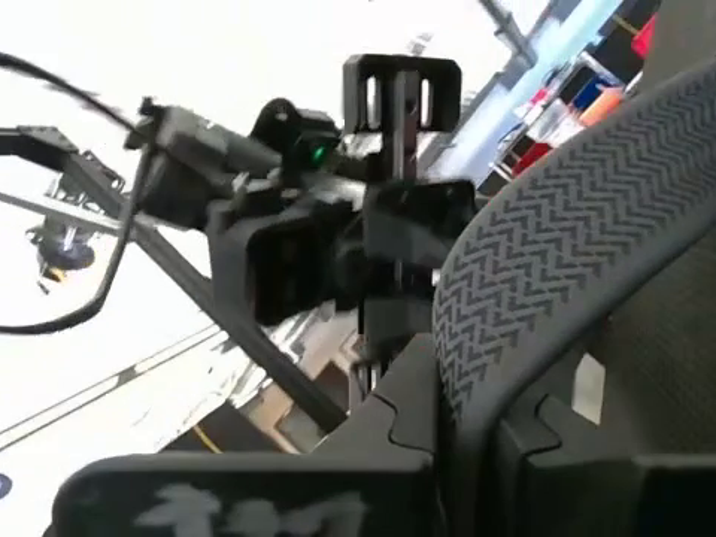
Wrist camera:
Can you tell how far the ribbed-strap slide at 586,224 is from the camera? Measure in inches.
about 3.1 in
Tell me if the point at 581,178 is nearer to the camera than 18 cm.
yes
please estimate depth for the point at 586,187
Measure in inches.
about 3.2 in
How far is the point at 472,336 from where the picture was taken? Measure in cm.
about 7.6 cm
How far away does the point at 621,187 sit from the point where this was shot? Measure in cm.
about 8.1 cm
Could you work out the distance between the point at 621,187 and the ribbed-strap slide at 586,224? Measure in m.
about 0.010 m
